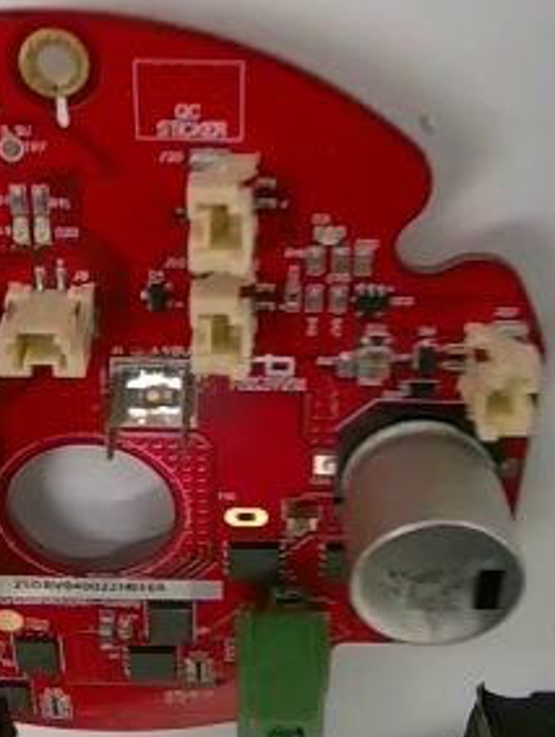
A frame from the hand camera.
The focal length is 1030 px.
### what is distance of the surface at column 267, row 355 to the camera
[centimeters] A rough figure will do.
~10cm

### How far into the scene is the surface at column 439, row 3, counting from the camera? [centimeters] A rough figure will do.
~10cm

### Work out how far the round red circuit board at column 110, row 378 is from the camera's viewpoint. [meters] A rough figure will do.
~0.10m

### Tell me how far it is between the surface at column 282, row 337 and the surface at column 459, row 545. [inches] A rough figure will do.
~1in

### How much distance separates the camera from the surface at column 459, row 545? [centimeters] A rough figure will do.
~9cm

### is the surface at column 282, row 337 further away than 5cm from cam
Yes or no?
Yes

